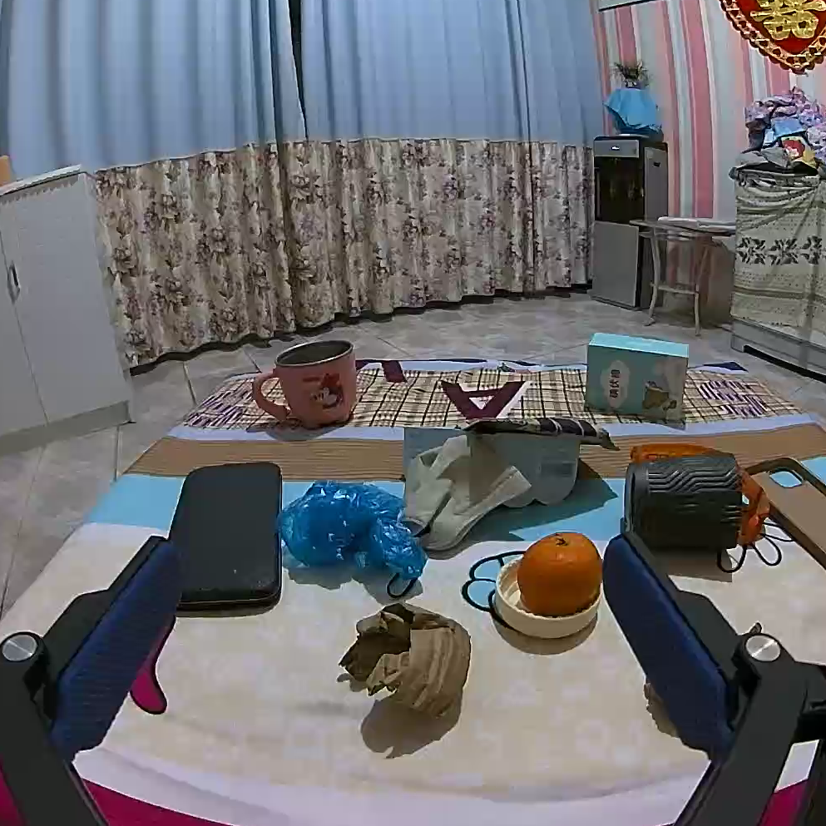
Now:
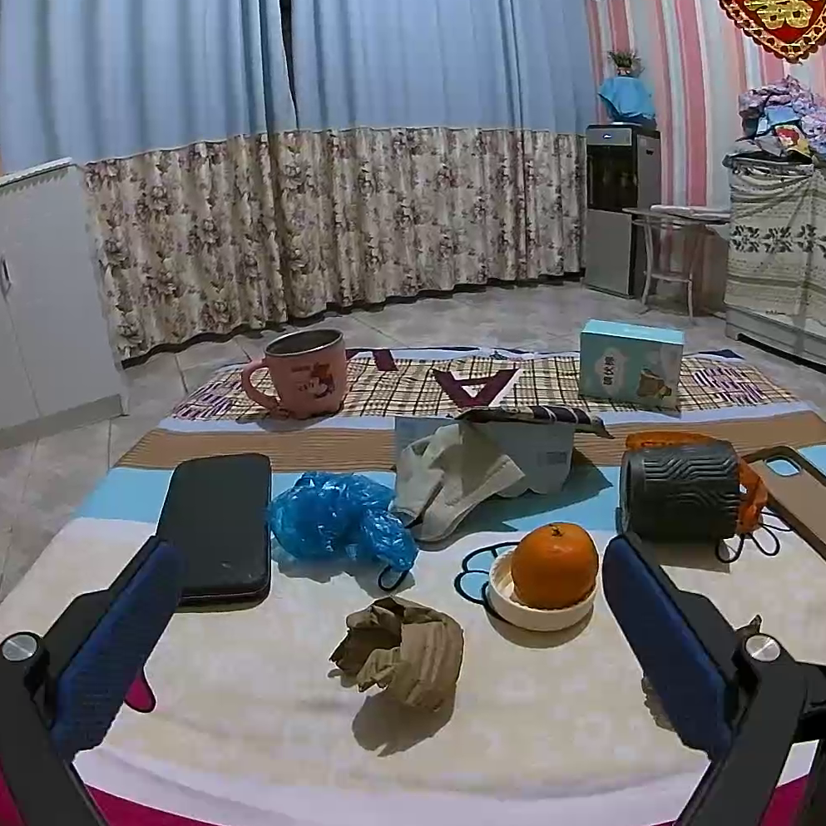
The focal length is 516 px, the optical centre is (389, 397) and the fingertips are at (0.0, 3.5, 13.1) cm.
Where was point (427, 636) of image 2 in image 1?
[435, 642]
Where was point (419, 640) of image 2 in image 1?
[427, 645]
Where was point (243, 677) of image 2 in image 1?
[250, 680]
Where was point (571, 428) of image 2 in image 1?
[577, 440]
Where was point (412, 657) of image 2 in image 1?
[420, 662]
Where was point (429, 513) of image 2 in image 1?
[437, 523]
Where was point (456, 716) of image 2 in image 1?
[461, 720]
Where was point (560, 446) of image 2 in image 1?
[566, 457]
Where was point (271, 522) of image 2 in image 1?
[282, 530]
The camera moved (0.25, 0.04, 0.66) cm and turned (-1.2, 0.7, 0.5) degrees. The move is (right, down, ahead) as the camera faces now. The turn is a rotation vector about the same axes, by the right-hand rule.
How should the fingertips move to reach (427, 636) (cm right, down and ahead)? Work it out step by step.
Match in image 1: (435, 642)
Lens distortion: too large to triangulate
Depth ≈ 20.7 cm
Right of the camera ≈ 1.7 cm
Down from the camera ≈ 10.4 cm
From the fingertips = (right, down, depth) - fingertips = (1.7, 10.4, 20.7) - (0.0, 3.5, 13.1) = (1.7, 6.9, 7.6) cm
If I closed now, would that point be between the fingertips? no
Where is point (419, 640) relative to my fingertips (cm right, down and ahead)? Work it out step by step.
Match in image 1: (427, 645)
Lens distortion: too large to triangulate
Depth ≈ 20.4 cm
Right of the camera ≈ 1.3 cm
Down from the camera ≈ 10.4 cm
From the fingertips = (right, down, depth) - fingertips = (1.3, 10.4, 20.4) - (0.0, 3.5, 13.1) = (1.3, 6.9, 7.3) cm
If I closed now, would that point be between the fingertips? no
